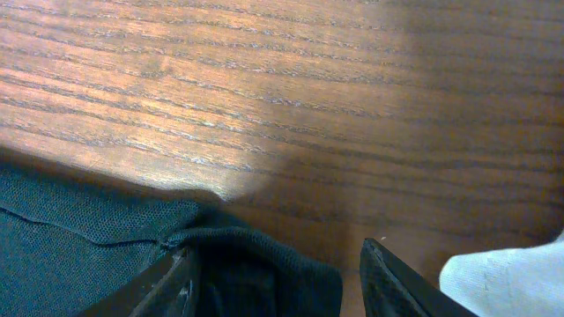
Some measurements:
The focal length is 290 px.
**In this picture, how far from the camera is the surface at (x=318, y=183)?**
The surface at (x=318, y=183) sits about 107 mm away.

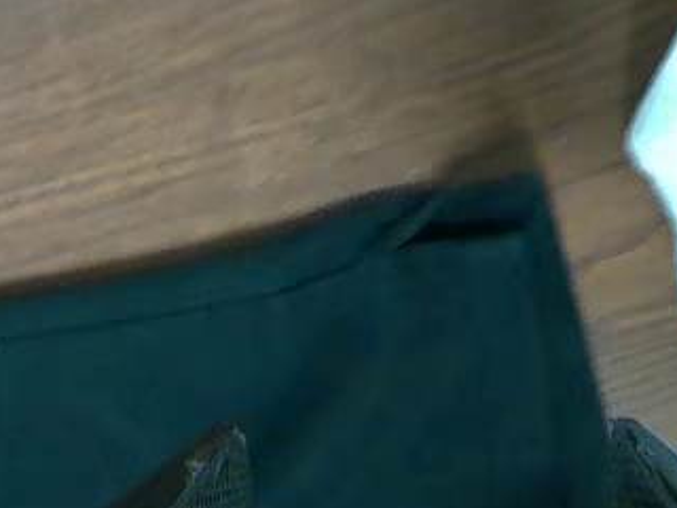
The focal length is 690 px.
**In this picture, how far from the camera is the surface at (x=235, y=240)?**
The surface at (x=235, y=240) sits about 229 mm away.

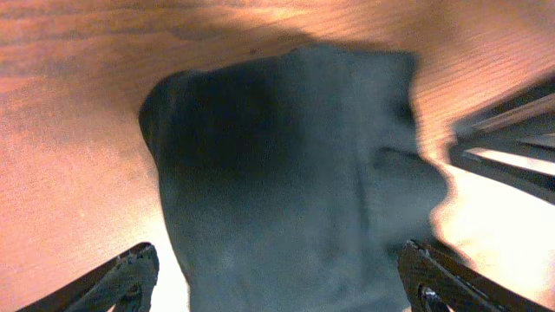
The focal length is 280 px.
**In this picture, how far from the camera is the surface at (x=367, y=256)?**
The surface at (x=367, y=256) sits about 228 mm away.

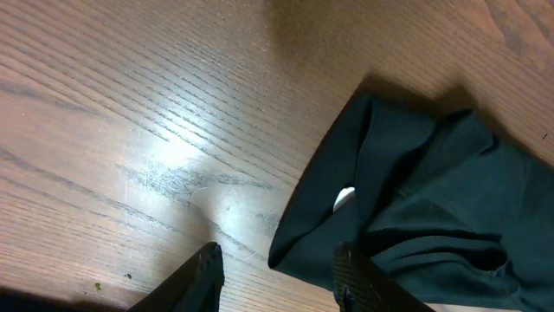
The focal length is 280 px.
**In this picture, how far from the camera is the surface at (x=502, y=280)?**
The surface at (x=502, y=280) sits about 278 mm away.

